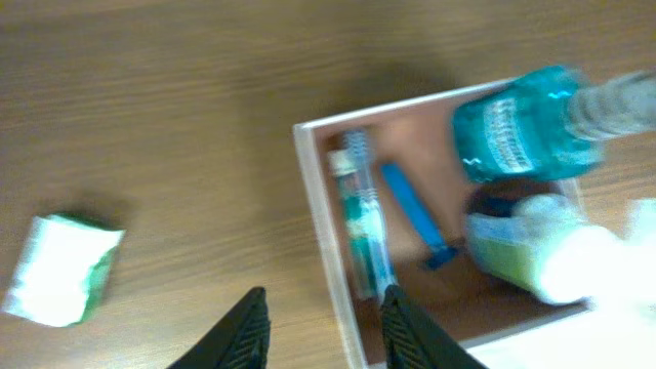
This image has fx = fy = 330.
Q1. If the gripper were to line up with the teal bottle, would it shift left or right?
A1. Right

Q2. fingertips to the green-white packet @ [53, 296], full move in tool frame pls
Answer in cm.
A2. Left by 23.4 cm, down by 13.6 cm, forward by 13.8 cm

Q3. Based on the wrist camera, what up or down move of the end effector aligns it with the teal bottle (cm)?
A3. Up by 0.6 cm

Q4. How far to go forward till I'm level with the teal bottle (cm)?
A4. Approximately 15.0 cm

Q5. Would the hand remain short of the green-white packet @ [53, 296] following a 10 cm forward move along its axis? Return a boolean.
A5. True

